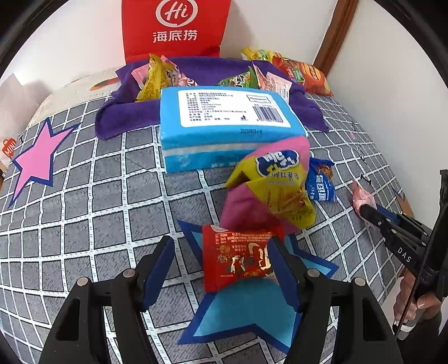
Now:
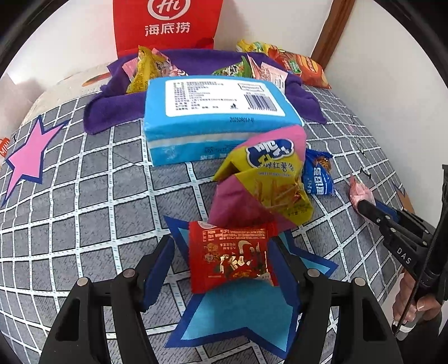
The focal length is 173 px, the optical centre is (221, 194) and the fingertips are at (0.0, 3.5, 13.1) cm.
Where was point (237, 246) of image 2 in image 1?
[247, 247]
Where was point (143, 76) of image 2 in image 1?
[154, 84]
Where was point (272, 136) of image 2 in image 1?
[278, 146]
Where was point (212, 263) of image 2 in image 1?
[224, 263]
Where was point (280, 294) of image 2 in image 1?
[281, 294]
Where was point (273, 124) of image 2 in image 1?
[280, 135]
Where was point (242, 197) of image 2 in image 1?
[251, 203]
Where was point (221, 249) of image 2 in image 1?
[233, 251]
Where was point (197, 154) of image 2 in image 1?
[208, 162]
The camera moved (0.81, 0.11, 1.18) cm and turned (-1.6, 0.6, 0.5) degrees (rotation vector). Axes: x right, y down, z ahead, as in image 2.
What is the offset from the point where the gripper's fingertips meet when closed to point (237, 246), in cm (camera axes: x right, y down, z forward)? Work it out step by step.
Same point in image 1: (247, 247)
Lens distortion: small
Corrected for the turn = (247, 247) rotated by (1.6, -0.6, -0.5) degrees = (245, 241)
Shift in x = 245 - 237 = 8 px, too small to triangulate
Depth ≈ 12.0 cm
Right of the camera = (x - centre x) · depth / focal length = (237 - 221) · 12.0 / 173 = 1.1 cm
Down from the camera = (y - centre y) · depth / focal length = (246 - 194) · 12.0 / 173 = 3.6 cm
Offset = (right, down, depth) - fingertips = (1.1, 3.6, 12.0) - (0.0, 3.5, 13.1) = (1.1, 0.1, -1.1) cm
If I closed now, would that point be between the fingertips? yes
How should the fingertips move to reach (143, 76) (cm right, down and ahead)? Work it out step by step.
Same point in image 1: (154, 84)
Lens distortion: too large to triangulate
Depth ≈ 17.1 cm
Right of the camera ≈ -10.3 cm
Down from the camera ≈ -15.6 cm
Offset = (right, down, depth) - fingertips = (-10.3, -15.6, 17.1) - (0.0, 3.5, 13.1) = (-10.3, -19.1, 4.0) cm
If I closed now, would that point be between the fingertips? no
